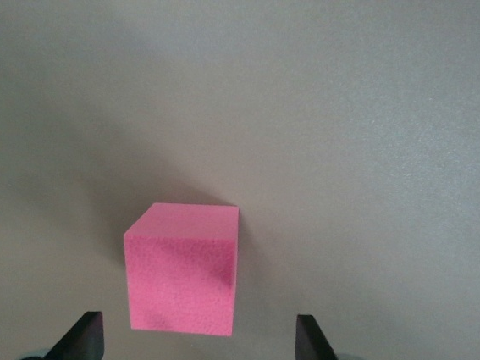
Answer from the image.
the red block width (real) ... 6 centimeters
